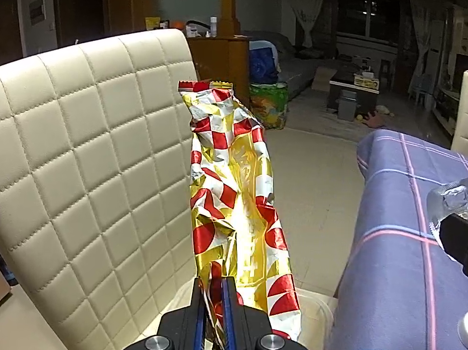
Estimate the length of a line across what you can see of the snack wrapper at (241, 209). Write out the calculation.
Actual size ≈ 4.4 cm
Endpoints: (192, 219), (273, 204)
Size in the image = √((273 − 192)² + (219 − 204)²) = 82 px
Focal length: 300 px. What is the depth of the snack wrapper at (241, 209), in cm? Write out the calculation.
Depth = focal length × actual size ÷ size in the image = 300 × 4.4 ÷ 82 = 16.1 cm
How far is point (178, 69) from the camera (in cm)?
43.6
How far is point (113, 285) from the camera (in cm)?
43.0
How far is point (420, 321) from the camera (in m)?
0.197
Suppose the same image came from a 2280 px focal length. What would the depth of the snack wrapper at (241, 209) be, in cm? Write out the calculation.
Depth = focal length × actual size ÷ size in the image = 2280 × 4.4 ÷ 82 = 122.3 cm
